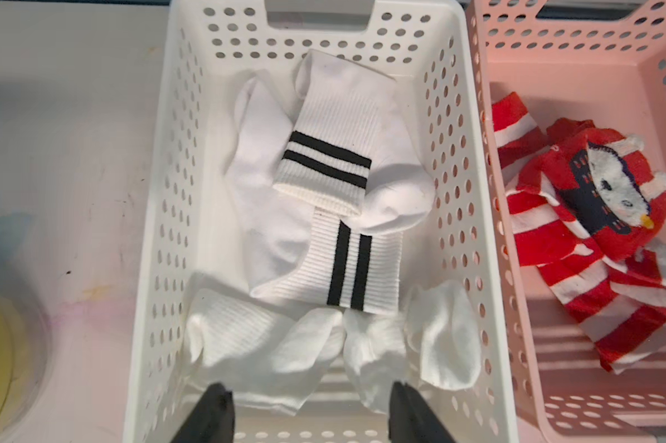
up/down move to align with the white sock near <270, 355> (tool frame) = Down: 14 centimetres
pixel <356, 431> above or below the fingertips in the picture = Below
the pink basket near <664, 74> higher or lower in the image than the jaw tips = Higher
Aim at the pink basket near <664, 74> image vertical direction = Up
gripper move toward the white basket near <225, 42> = Left: 7 centimetres; up: 4 centimetres; forward: 26 centimetres
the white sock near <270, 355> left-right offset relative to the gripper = Left: 3 centimetres
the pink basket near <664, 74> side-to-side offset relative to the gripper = Right: 32 centimetres
